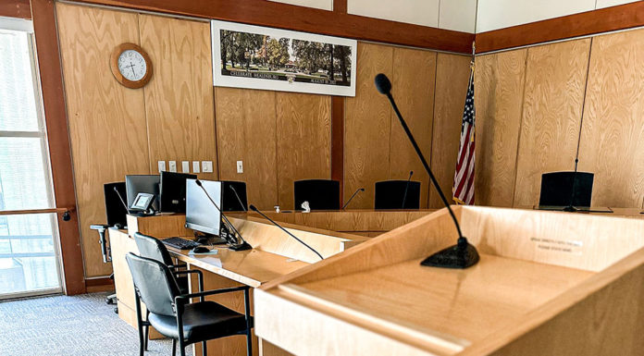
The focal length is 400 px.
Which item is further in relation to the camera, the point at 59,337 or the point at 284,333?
the point at 59,337

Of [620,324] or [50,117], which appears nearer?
[620,324]

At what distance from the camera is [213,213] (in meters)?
2.63

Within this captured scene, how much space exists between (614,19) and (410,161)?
8.73 feet

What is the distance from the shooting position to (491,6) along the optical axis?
5.34 metres

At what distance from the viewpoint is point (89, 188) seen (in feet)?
12.1

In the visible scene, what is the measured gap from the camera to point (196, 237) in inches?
116

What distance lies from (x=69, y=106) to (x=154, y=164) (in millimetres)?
875

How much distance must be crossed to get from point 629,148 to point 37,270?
20.0 ft

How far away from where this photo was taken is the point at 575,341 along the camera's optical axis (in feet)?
1.78

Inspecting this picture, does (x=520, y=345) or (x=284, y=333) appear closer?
(x=520, y=345)

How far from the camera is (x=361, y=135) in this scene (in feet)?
16.4

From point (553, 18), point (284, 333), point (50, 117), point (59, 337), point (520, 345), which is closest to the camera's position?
point (520, 345)

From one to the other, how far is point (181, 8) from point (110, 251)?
2.39m

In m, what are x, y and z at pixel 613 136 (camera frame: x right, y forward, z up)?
(3.17, 4.30, 0.45)

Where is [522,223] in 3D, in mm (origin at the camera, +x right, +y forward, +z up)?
(419, 828, -95)

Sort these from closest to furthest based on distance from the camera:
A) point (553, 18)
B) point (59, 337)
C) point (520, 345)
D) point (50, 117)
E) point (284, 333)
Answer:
point (520, 345), point (284, 333), point (59, 337), point (50, 117), point (553, 18)

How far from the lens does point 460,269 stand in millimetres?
765

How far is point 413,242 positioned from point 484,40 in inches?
211

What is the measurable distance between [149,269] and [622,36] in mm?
5007

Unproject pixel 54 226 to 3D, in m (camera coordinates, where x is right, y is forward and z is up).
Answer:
(-2.55, 3.77, -0.46)

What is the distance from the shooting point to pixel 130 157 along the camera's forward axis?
12.6 feet

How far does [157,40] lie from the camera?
385 cm
